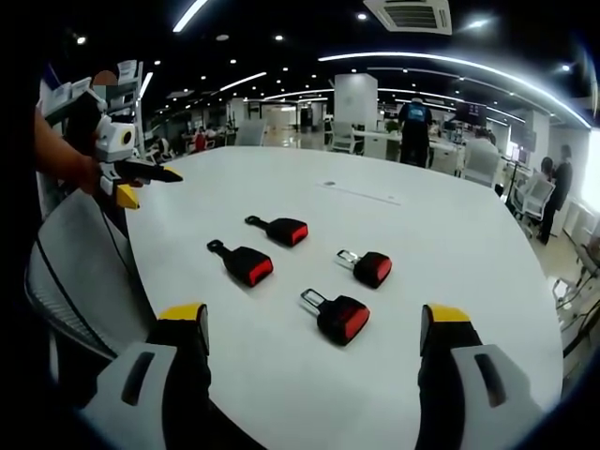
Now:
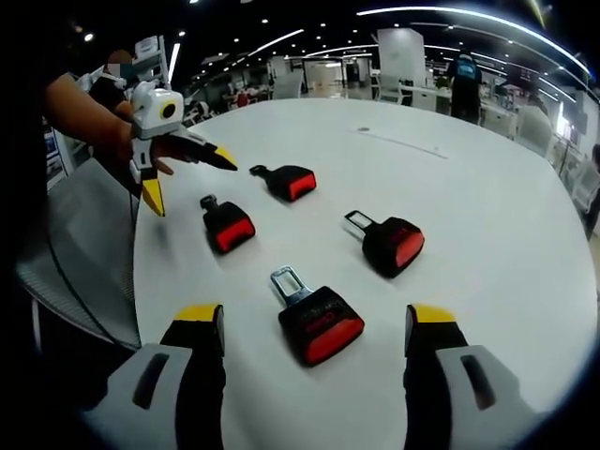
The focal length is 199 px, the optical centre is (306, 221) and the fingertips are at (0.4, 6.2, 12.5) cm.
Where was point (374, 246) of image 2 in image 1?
[362, 269]
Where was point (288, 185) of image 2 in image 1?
[291, 234]
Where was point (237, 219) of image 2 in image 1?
[261, 260]
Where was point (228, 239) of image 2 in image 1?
[255, 276]
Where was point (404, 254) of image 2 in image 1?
[381, 273]
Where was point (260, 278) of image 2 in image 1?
[287, 300]
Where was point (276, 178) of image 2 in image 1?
[275, 228]
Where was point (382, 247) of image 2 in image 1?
[368, 269]
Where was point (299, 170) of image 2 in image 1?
[294, 222]
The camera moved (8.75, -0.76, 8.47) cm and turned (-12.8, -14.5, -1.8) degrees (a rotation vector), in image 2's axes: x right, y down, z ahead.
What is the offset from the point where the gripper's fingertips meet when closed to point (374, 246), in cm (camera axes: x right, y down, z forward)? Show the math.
Same point in image 1: (362, 269)
Lens distortion: small
Corrected for the turn = (362, 269) rotated by (12.8, 14.5, 1.8) degrees = (418, 229)
Parallax in x = 418 - 374 = 44 px
Pixels from centre = 418 - 306 = 112 px
Depth = (focal length × move right - pixels from centre × move ahead) / parallax = (199 × 8.75 - 112 × 8.47) / 44 = (1741.25 - 948.64) / 44 = 792.61 / 44 = 18.0 cm
Right of the camera ≈ 6.4 cm
Down from the camera ≈ 2.4 cm
From the fingertips = (right, down, depth) - fingertips = (6.4, 2.4, 18.0) - (0.4, 6.2, 12.5) = (6.0, -3.8, 5.5) cm
Would the fingertips close on that exact spot? no
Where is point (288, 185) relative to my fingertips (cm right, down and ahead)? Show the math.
Same point in image 1: (291, 234)
Lens distortion: small
Corrected for the turn = (291, 234) rotated by (12.8, 14.5, 1.8) degrees = (342, 189)
Parallax in x = 342 - 288 = 54 px
Pixels from centre = 342 - 306 = 36 px
Depth = (focal length × move right - pixels from centre × move ahead) / parallax = (199 × 8.75 - 36 × 8.47) / 54 = (1741.25 - 304.92) / 54 = 1436.33 / 54 = 26.6 cm
Right of the camera = (x - centre x) × depth / focal length = (288 - 306) × 26.6 / 199 = -2.4 cm
Down from the camera = (y - centre y) × depth / focal length = (185 - 221) × 26.6 / 199 = -4.8 cm
From the fingertips = (right, down, depth) - fingertips = (-2.4, -4.8, 26.6) - (0.4, 6.2, 12.5) = (-2.8, -11.0, 14.1) cm
Would the fingertips close on that exact spot? no
